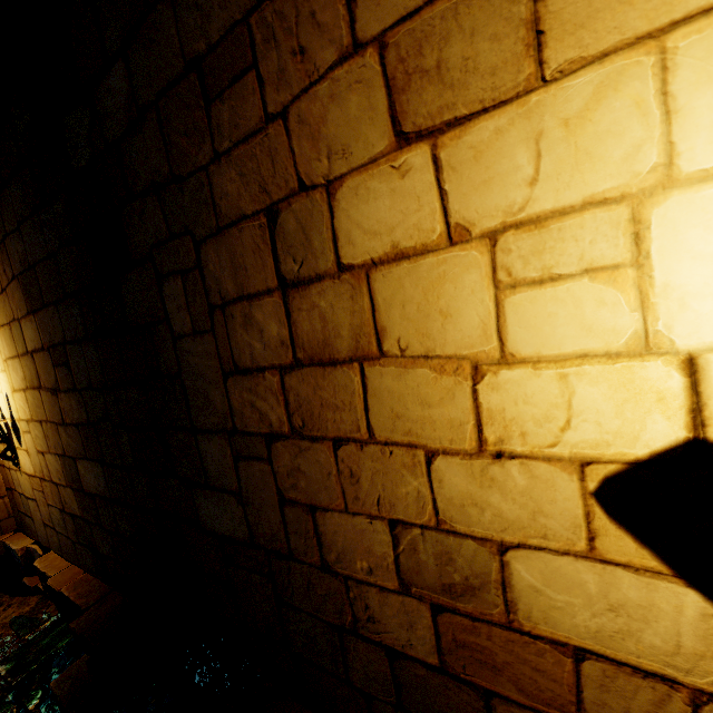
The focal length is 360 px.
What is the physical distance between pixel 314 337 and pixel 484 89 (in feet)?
3.20

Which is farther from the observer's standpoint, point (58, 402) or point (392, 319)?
point (58, 402)

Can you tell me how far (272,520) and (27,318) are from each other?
3.10 metres

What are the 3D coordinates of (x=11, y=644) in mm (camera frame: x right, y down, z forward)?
(-3614, 3018, 3736)

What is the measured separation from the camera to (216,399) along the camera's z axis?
1.94m

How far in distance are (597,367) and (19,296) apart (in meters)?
4.36

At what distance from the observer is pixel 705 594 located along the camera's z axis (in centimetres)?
94

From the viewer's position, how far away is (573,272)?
0.96 metres

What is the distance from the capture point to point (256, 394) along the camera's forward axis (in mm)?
1746

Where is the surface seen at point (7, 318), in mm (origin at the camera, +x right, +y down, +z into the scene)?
(-3437, -378, 3508)

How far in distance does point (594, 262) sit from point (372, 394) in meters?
0.82

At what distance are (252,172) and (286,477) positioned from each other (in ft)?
4.55

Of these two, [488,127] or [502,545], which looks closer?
[488,127]

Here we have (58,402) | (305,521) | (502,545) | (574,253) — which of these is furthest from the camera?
(58,402)

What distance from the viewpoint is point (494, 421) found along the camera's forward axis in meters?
1.15

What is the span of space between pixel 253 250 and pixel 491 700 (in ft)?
6.71

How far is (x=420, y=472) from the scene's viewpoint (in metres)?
1.33

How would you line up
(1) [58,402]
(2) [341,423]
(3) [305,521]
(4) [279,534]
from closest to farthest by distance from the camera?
1. (2) [341,423]
2. (3) [305,521]
3. (4) [279,534]
4. (1) [58,402]

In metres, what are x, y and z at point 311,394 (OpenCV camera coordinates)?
(-0.20, 0.17, 1.55)

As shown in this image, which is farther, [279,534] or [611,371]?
[279,534]

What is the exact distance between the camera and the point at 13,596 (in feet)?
14.5

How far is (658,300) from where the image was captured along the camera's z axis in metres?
0.87

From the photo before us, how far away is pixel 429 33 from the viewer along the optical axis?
1.03 metres
